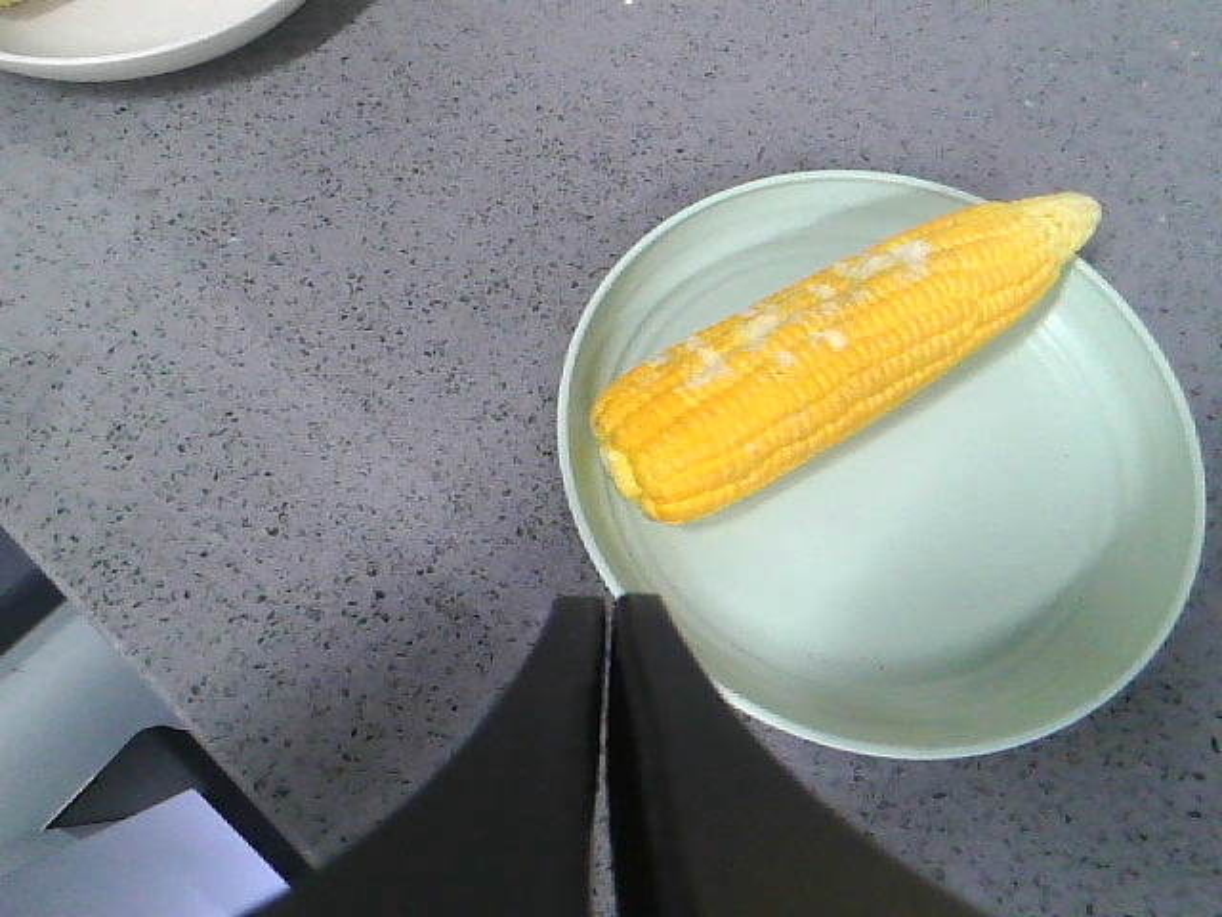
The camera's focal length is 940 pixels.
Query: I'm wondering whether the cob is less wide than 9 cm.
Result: yep
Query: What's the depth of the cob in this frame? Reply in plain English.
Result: The camera is 27.0 cm from the cob.
